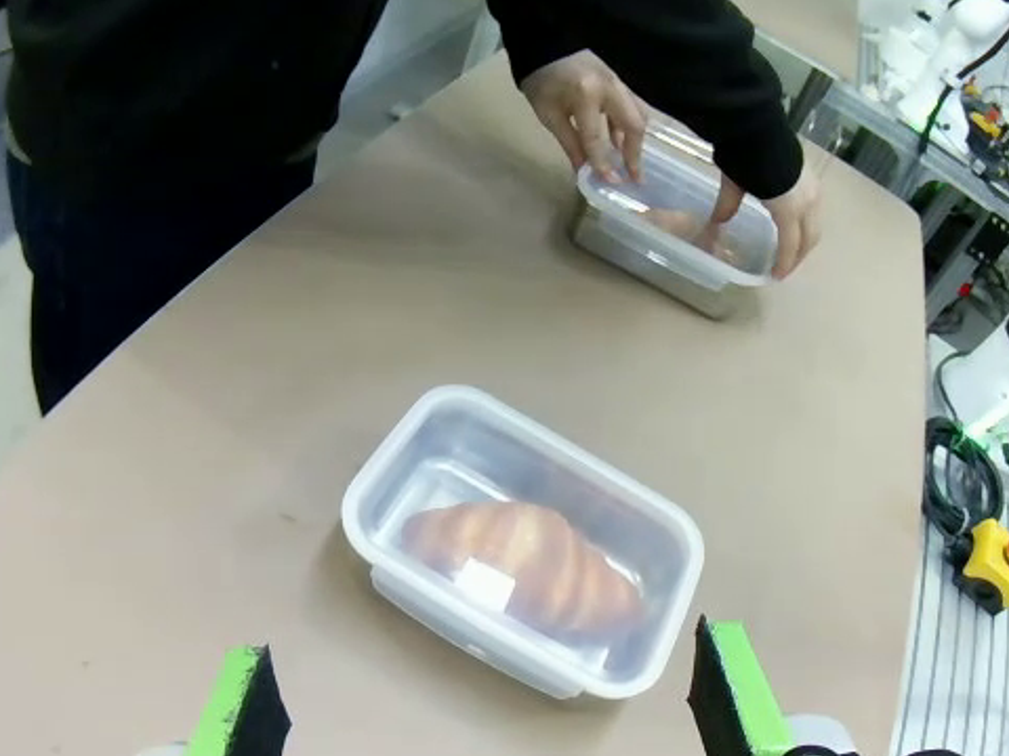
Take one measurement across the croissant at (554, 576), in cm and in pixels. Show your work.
True span ≈ 13.6 cm
Edge pixels: (440, 508), (633, 623)
Apparent span = sqrt((633 - 440)^2 + (623 - 508)^2) = 225 px
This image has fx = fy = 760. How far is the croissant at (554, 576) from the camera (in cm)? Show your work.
Depth = focal length * true span / apparent span = 760 * 13.6 / 225 = 45.9 cm
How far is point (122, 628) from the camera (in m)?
0.382
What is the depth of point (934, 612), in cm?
70.3
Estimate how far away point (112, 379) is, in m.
0.474
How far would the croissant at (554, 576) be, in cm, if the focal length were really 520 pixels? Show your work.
Depth = focal length * true span / apparent span = 520 * 13.6 / 225 = 31.4 cm
